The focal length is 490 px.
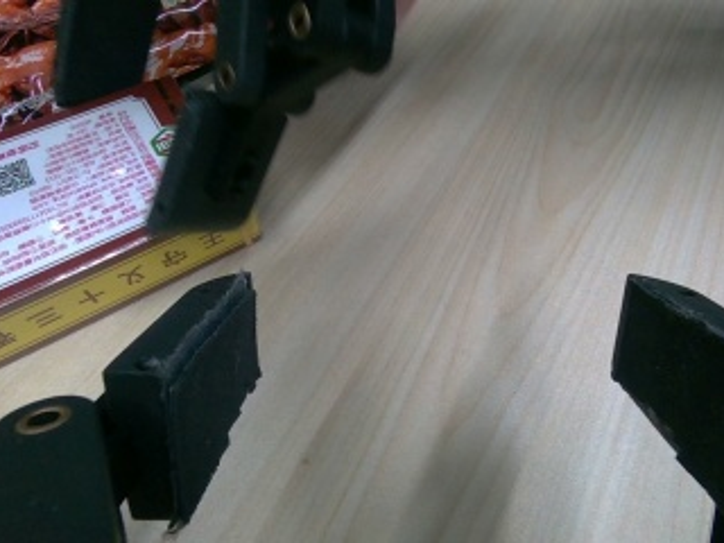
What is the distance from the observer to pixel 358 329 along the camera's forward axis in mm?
144

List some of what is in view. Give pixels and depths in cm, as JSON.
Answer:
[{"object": "packet", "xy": [16, 213], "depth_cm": 13.5}]

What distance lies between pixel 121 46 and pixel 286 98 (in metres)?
0.083

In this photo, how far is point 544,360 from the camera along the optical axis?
0.139 metres

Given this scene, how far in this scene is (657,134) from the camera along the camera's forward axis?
0.604 feet

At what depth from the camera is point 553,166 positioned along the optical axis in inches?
6.90

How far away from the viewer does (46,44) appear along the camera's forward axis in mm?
188

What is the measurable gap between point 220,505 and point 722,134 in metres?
0.219

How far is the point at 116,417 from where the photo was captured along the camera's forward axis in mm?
66

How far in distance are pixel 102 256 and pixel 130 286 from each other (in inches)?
0.55

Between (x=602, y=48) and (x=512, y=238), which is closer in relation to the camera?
(x=512, y=238)

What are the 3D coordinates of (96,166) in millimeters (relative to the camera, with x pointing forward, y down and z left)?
(144, -30, 75)

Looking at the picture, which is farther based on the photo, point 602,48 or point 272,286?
point 602,48

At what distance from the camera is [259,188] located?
4.82 inches

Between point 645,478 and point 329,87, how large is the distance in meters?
0.170

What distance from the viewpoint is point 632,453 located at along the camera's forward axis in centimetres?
12.5

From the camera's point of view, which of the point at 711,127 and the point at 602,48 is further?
the point at 602,48

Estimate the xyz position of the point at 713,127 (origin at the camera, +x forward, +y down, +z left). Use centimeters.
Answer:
(18.6, -5.8, -14.1)
